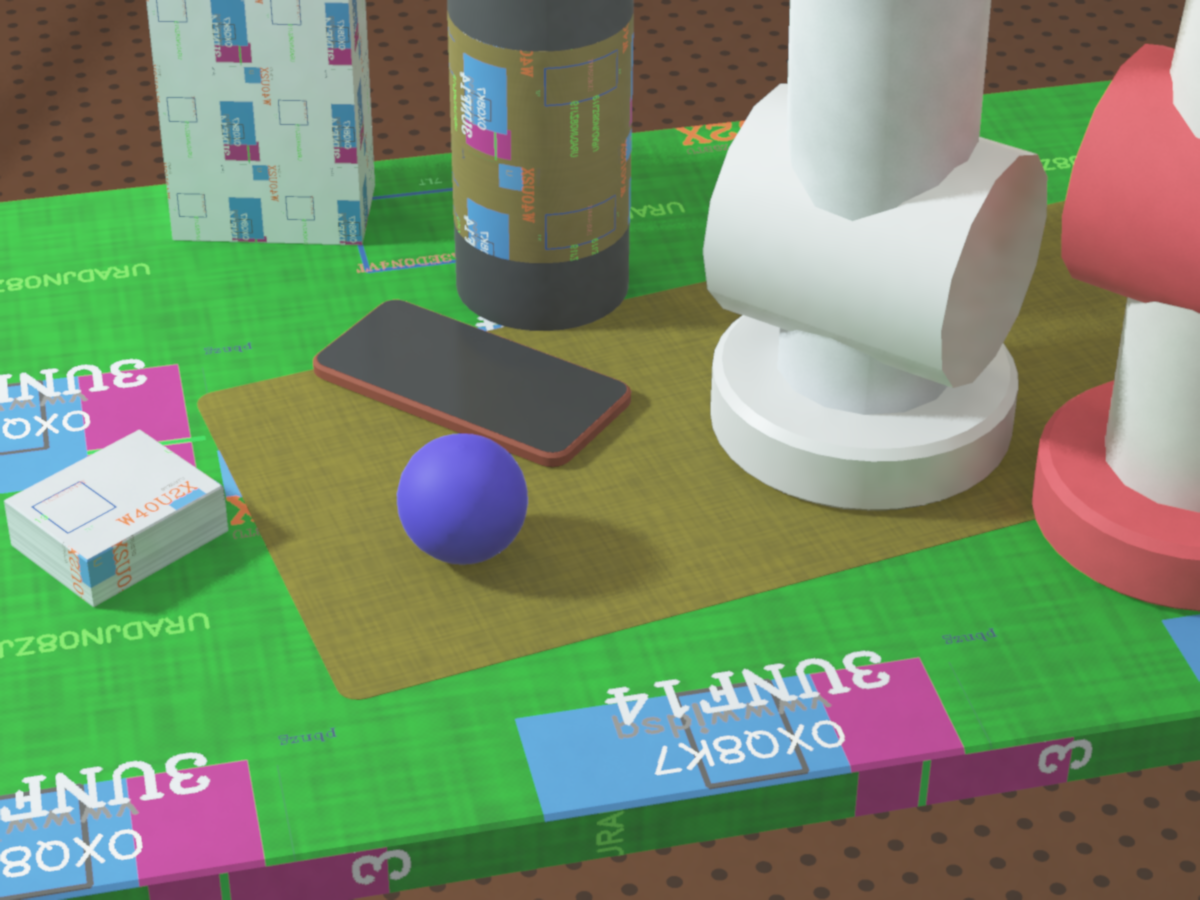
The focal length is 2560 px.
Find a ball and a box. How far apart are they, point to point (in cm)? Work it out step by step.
Ball: pixel (462, 499), depth ≈ 108.3 cm
Box: pixel (116, 517), depth ≈ 110.3 cm
Difference in the image plane ≈ 15.1 cm
Depth difference = 110.3 - 108.3 = 2.0 cm
Total distance = √(difference in the image plane² + depth difference²) = √(15.1² + 2.0²) = 15.2 cm
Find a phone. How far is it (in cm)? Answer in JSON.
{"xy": [473, 382], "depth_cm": 121.7}
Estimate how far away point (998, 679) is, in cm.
106.4
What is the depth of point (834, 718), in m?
1.044
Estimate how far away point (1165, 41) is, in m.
3.519
